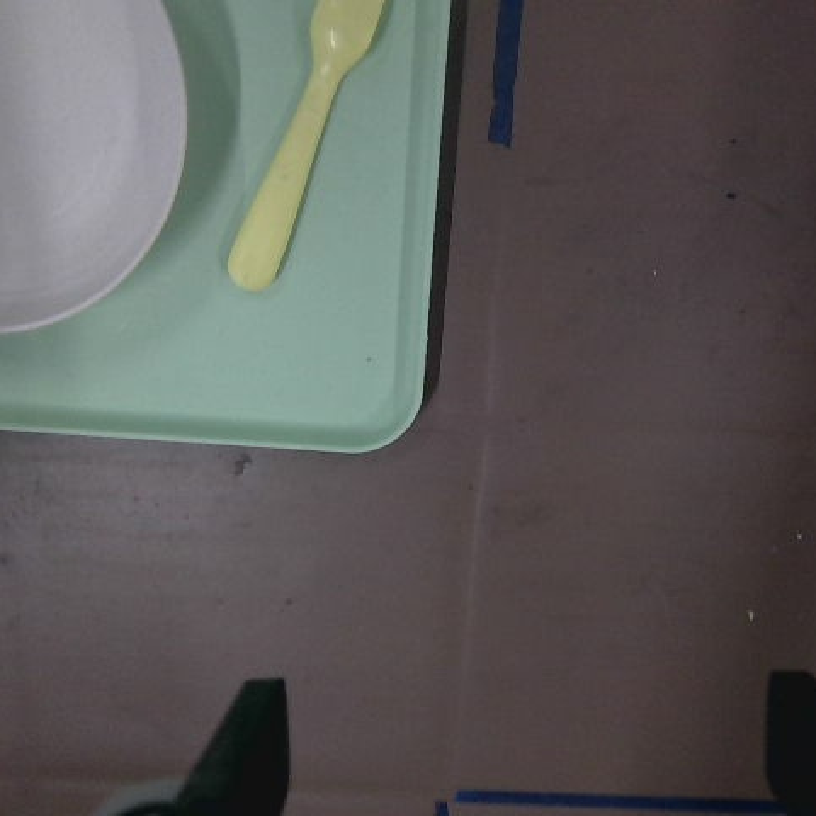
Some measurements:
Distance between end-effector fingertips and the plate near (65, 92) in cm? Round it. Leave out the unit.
32
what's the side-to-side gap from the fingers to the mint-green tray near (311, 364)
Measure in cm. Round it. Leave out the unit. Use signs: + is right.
-9
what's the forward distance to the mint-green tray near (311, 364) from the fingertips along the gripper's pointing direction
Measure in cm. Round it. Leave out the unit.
22
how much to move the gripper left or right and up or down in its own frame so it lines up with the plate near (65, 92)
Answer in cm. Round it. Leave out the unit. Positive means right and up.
[-18, 17]
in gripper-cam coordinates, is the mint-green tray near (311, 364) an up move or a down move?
up
